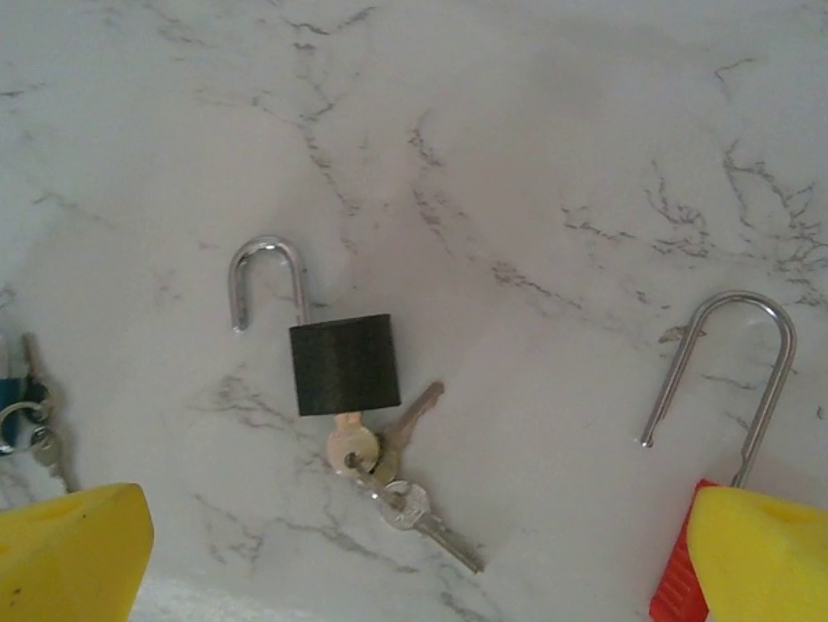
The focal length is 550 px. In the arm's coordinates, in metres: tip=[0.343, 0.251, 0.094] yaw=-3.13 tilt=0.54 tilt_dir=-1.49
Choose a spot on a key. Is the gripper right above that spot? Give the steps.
Key: pixel (348, 444)
Going straight down, the gripper lands at: (430, 445)
Gap right in the picture ≈ -0.025 m
Gap up in the picture ≈ 0.001 m
Picture right, in the arm's axes = (cos(yaw), sin(yaw)) = (cos(-3.13), sin(-3.13)) = (-1.000, -0.012)
Picture up, in the arm's axes = (-sin(yaw), cos(yaw)) = (0.012, -1.000)
Move = gap right × picture right + gap up × picture up = -0.025 × (-1.000, -0.012) + 0.001 × (0.012, -1.000) = (0.025, -0.001) m
Target = tip + move = (0.343, 0.251) + (0.025, -0.001) = (0.368, 0.250) m
Distance to move = √(0.025² + (-0.001)²) = 0.025 m
Lined up (within 0.02 m)? 0.025 ≥ 0.02, so no
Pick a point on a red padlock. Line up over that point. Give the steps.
Red padlock: pixel (673, 593)
Going straight down, the gripper lands at: (430, 445)
Gap right in the picture ≈ 0.072 m
Gap up in the picture ≈ -0.041 m
Picture right, in the arm's axes = (cos(yaw), sin(yaw)) = (cos(-3.13), sin(-3.13)) = (-1.000, -0.012)
Picture up, in the arm's axes = (-sin(yaw), cos(yaw)) = (0.012, -1.000)
Move = gap right × picture right + gap up × picture up = 0.072 × (-1.000, -0.012) + (-0.041) × (0.012, -1.000) = (-0.072, 0.040) m
Target = tip + move = (0.343, 0.251) + (-0.072, 0.040) = (0.271, 0.291) m
Distance to move = √((-0.072)² + 0.040²) = 0.082 m
Lined up before moving (within 0.02 m)? 0.082 ≥ 0.02, so no
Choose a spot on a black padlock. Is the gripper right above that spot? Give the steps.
Black padlock: pixel (343, 365)
Going straight down, the gripper lands at: (430, 445)
Gap right in the picture ≈ -0.026 m
Gap up in the picture ≈ 0.025 m
Picture right, in the arm's axes = (cos(yaw), sin(yaw)) = (cos(-3.13), sin(-3.13)) = (-1.000, -0.012)
Picture up, in the arm's axes = (-sin(yaw), cos(yaw)) = (0.012, -1.000)
Move = gap right × picture right + gap up × picture up = -0.026 × (-1.000, -0.012) + 0.025 × (0.012, -1.000) = (0.026, -0.025) m
Target = tip + move = (0.343, 0.251) + (0.026, -0.025) = (0.369, 0.226) m
Distance to move = √(0.026² + (-0.025)²) = 0.036 m
Lined up (within 0.02 m)? 0.036 ≥ 0.02, so no
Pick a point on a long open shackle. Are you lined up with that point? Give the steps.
Long open shackle: pixel (728, 375)
Going straight down, the gripper lands at: (430, 445)
Gap right in the picture ≈ 0.094 m
Gap up in the picture ≈ 0.023 m
Picture right, in the arm's axes = (cos(yaw), sin(yaw)) = (cos(-3.13), sin(-3.13)) = (-1.000, -0.012)
Picture up, in the arm's axes = (-sin(yaw), cos(yaw)) = (0.012, -1.000)
Move = gap right × picture right + gap up × picture up = 0.094 × (-1.000, -0.012) + 0.023 × (0.012, -1.000) = (-0.094, -0.024) m
Target = tip + move = (0.343, 0.251) + (-0.094, -0.024) = (0.249, 0.227) m
Distance to move = √((-0.094)² + (-0.024)²) = 0.097 m
Lined up (within 0.02 m)? 0.097 ≥ 0.02, so no
